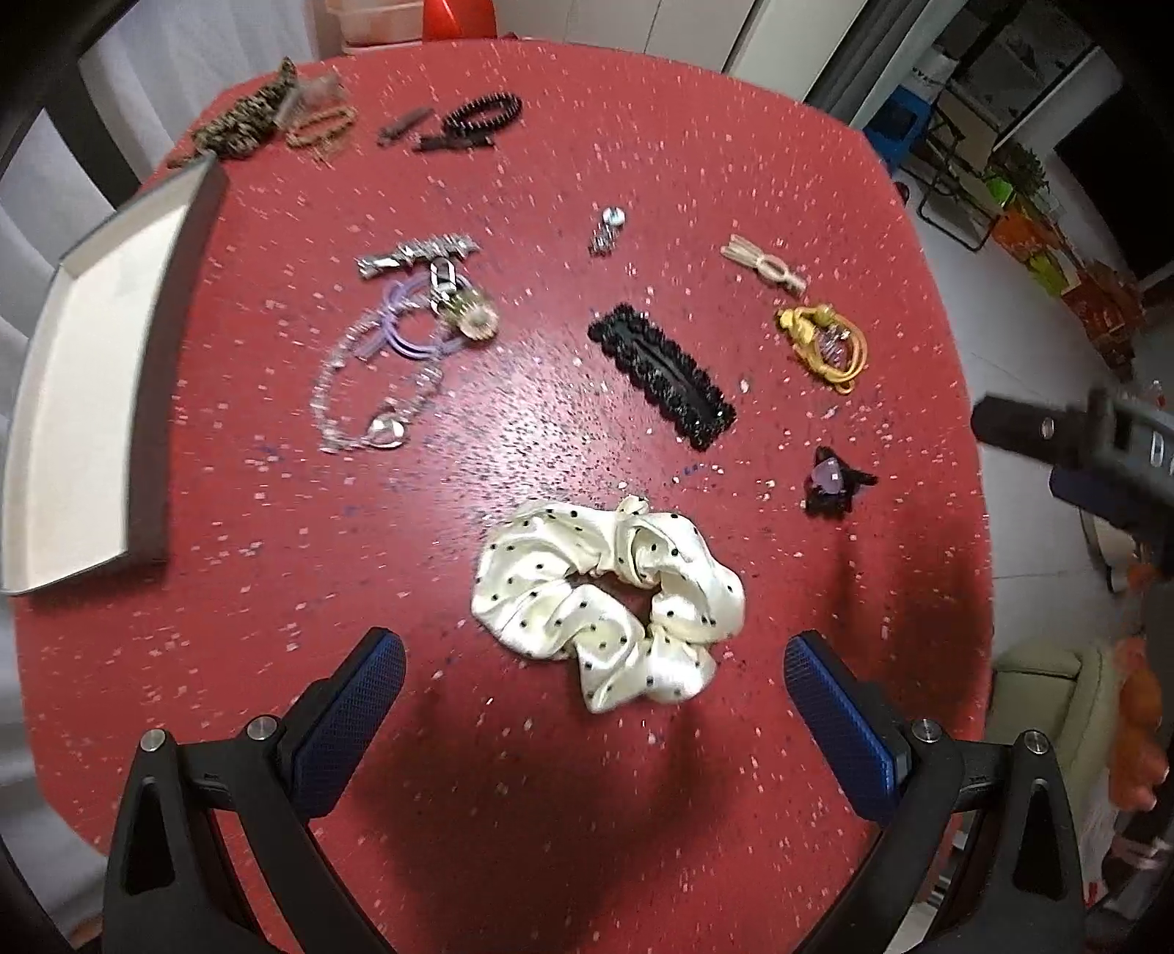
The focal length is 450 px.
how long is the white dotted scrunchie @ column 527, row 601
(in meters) 0.100 meters.
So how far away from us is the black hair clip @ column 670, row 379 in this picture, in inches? 8.2 inches.
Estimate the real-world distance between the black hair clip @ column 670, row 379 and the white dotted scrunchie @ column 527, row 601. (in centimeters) 12.1 centimeters.
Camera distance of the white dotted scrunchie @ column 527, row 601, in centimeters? 17.1 centimeters.
